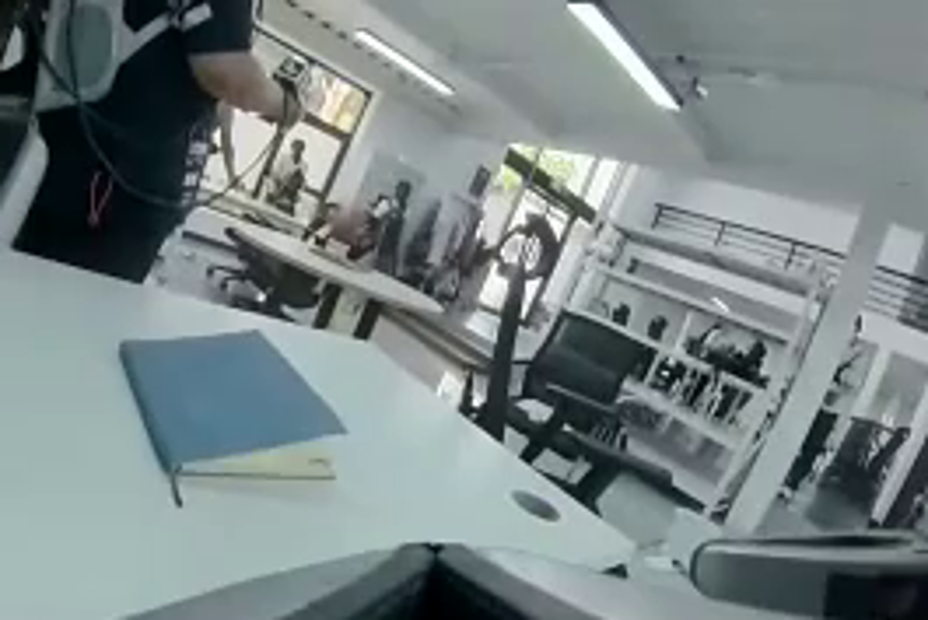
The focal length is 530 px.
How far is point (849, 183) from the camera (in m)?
3.494
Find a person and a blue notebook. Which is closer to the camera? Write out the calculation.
Person: at (152, 57), depth ~ 88.0 cm
Blue notebook: at (225, 404), depth ~ 42.8 cm
Comparison: 42.8 < 88.0
Closer: blue notebook
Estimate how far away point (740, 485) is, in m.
3.536
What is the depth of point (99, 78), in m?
0.834
